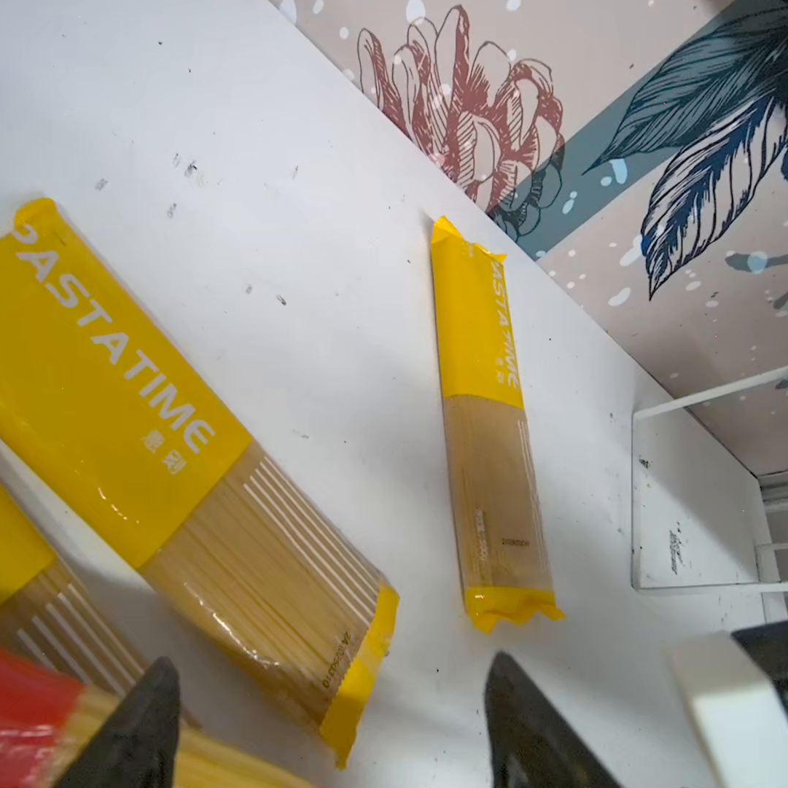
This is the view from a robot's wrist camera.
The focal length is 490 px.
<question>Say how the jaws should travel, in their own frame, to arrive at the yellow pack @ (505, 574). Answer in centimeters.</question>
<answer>Right: 12cm; down: 16cm; forward: 18cm.</answer>
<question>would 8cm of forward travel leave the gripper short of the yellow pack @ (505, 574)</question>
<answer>Yes.</answer>
